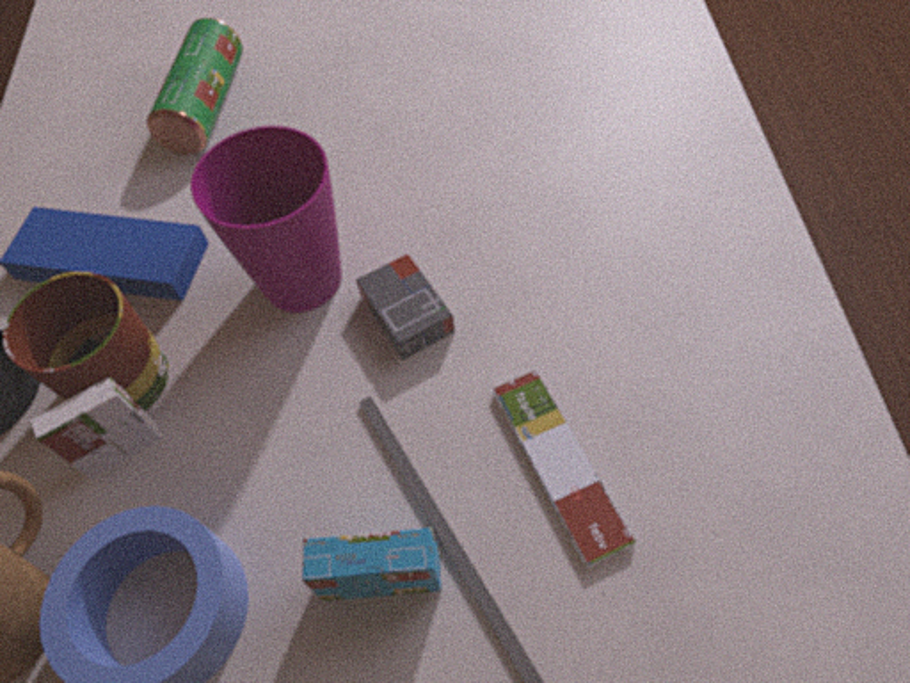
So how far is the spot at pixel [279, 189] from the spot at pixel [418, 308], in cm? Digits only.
14.2
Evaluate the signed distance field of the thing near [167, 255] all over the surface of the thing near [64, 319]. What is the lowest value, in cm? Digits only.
3.8
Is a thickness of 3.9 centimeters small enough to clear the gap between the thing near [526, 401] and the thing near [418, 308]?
Yep
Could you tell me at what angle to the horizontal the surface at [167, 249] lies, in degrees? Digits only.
0
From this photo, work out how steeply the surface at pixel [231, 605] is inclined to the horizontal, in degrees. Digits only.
90
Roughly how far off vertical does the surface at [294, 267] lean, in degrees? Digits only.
7
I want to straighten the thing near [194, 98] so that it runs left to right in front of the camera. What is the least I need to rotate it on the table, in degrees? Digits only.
84
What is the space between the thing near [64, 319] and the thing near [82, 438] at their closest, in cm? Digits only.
1.0
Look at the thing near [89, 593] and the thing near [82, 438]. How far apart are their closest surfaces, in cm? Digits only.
6.1
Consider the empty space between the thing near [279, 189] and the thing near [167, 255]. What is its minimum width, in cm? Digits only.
5.4
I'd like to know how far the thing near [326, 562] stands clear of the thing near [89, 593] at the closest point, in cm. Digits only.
4.8
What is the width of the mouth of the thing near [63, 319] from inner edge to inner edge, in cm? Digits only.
7.5
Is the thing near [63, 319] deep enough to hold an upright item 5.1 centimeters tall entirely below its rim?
Yep
